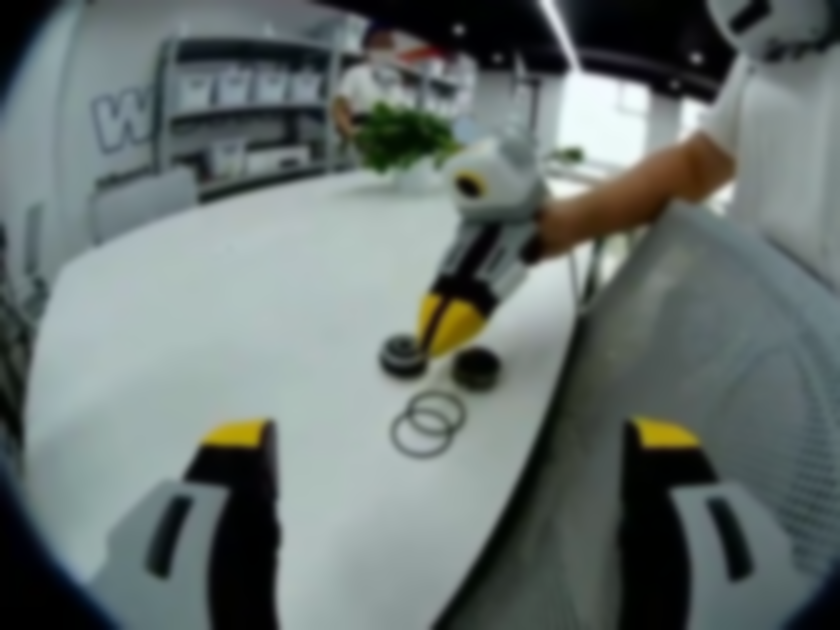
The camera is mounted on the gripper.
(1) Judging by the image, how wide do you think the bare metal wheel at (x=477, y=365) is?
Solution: 40 millimetres.
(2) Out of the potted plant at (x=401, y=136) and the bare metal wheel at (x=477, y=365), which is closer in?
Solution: The bare metal wheel.
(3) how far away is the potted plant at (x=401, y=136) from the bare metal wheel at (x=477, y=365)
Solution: 840 millimetres.
